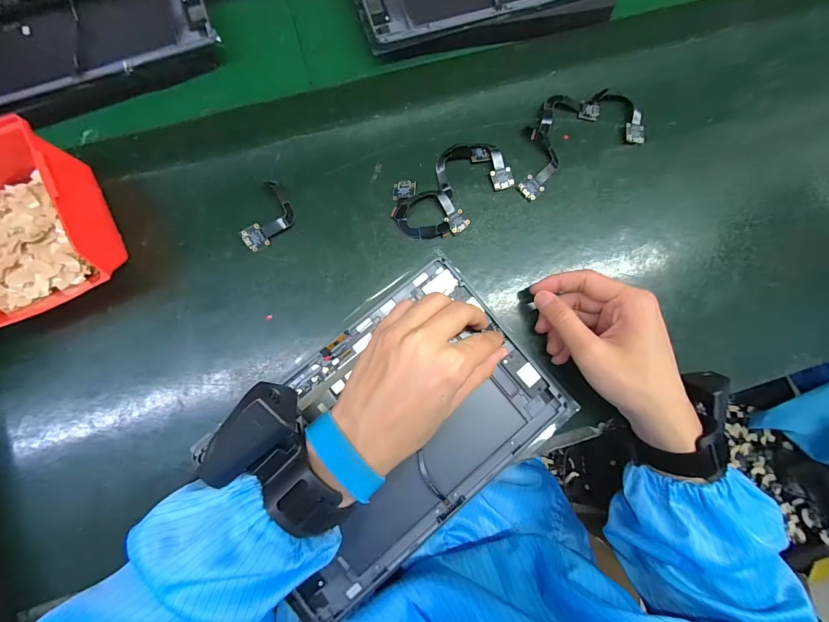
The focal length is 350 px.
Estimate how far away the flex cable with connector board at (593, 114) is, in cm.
35.7
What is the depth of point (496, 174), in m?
0.335
